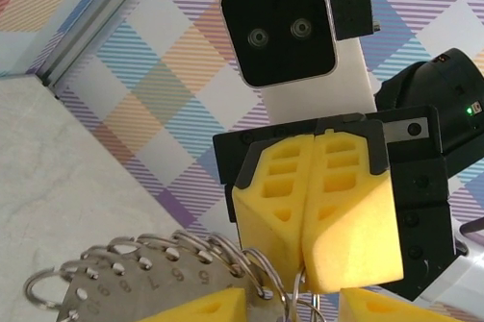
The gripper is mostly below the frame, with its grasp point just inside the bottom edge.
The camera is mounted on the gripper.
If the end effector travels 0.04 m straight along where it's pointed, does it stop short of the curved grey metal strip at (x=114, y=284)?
no
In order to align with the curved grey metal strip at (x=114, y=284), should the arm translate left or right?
left
